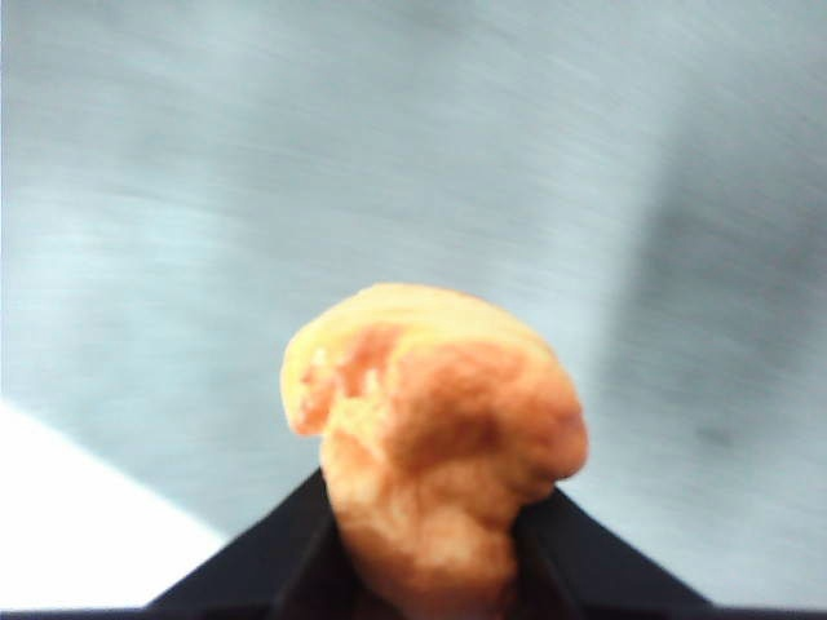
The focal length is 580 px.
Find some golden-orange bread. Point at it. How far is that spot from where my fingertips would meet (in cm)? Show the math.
Where the fingertips would meet: pixel (428, 448), depth ≈ 12.3 cm
Golden-orange bread: pixel (443, 407), depth ≈ 7.8 cm
Forward = object depth − fingertip depth = 7.8 − 12.3 = -4.5 cm
Right of the fingertips ≈ 0.2 cm
Down from the fingertips ≈ -1.6 cm
Total distance = √(forward² + right² + down²) = √((-4.5)² + 0.2² + (-1.6)²) = 4.8 cm
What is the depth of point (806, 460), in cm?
18.4
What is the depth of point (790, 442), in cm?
18.7
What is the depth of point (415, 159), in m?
0.255
